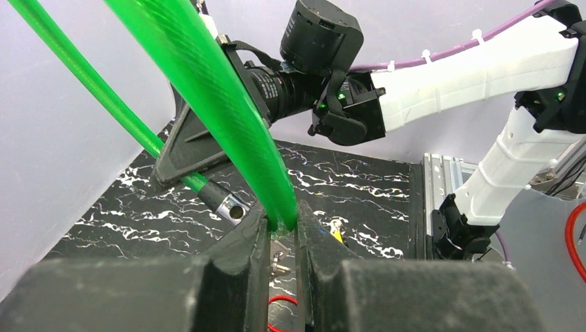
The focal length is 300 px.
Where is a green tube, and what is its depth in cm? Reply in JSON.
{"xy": [164, 22], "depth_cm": 5.3}
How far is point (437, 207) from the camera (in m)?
0.679
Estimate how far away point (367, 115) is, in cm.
32.0
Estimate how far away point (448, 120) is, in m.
0.718
